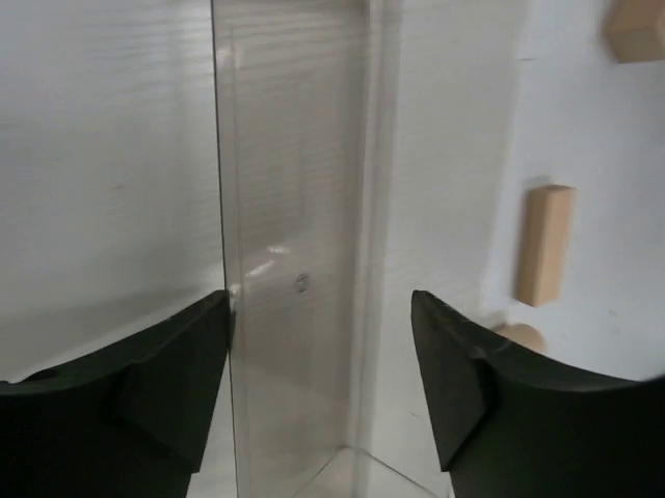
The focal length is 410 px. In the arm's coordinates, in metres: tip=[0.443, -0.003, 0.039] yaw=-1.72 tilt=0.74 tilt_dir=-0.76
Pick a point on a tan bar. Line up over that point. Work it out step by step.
Tan bar: pixel (551, 204)
Where the gripper would land: (288, 273)
Gap right in the image ≈ 0.161 m
Gap up in the image ≈ 0.016 m
Image right, in the arm's axes = (cos(yaw), sin(yaw)) = (cos(-1.72), sin(-1.72)) = (-0.149, -0.989)
Image up, in the arm's axes = (-sin(yaw), cos(yaw)) = (0.989, -0.149)
Move = gap right × image right + gap up × image up = 0.161 × (-0.149, -0.989) + 0.016 × (0.989, -0.149) = (-0.008, -0.162) m
Target = tip + move = (0.443, -0.003) + (-0.008, -0.162) = (0.435, -0.165) m
Length of the move = √((-0.008)² + (-0.162)²) = 0.162 m
Lined up already (within 0.02 m)? 0.162 ≥ 0.02, so no
